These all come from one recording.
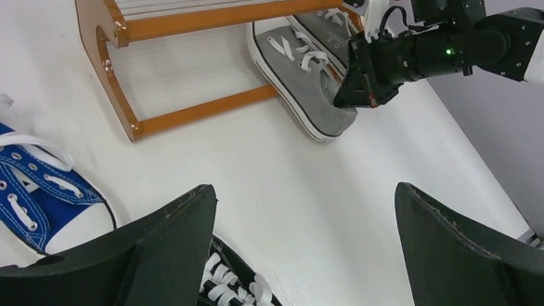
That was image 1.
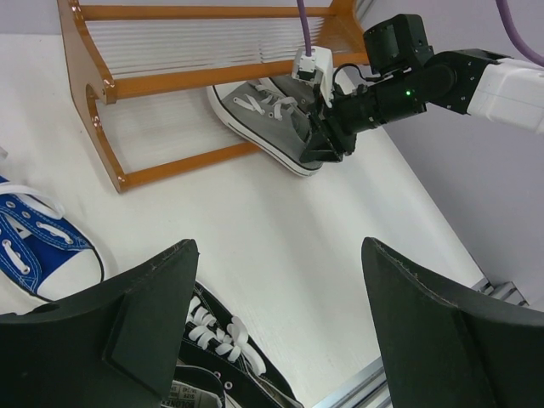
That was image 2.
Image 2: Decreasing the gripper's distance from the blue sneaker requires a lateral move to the left.
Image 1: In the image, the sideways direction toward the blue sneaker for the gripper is left.
